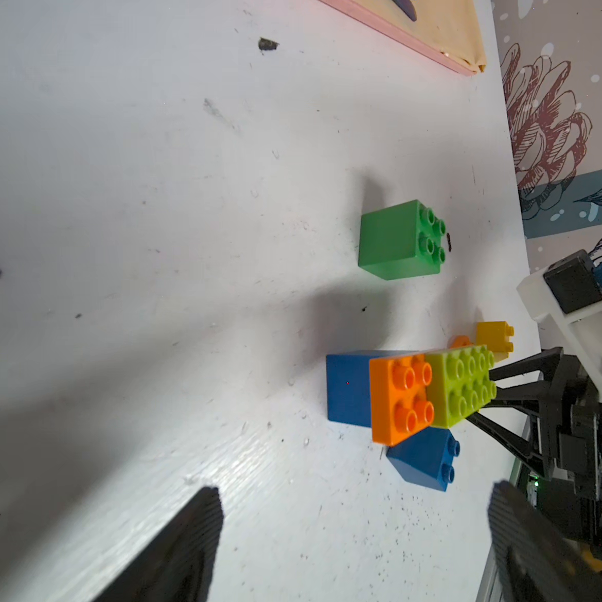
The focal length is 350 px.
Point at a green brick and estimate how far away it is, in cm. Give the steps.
Location: (403, 232)
Edges: (359, 245), (445, 234)
Size in pixels = sqrt((445 - 359)^2 + (245 - 234)^2) = 87 px
True size ≈ 5.0 cm
Depth = focal length * true size / size in pixels = 350 * 5.0 / 87 = 20.1 cm
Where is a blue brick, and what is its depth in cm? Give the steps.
Location: (420, 457)
Edges: (388, 449), (453, 461)
Size in pixels = sqrt((453 - 388)^2 + (461 - 449)^2) = 66 px
True size ≈ 4.2 cm
Depth = focal length * true size / size in pixels = 350 * 4.2 / 66 = 22.3 cm
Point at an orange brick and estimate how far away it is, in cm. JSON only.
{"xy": [403, 412], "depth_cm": 13.8}
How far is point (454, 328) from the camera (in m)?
0.318
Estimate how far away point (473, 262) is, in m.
0.372
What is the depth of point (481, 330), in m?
0.361
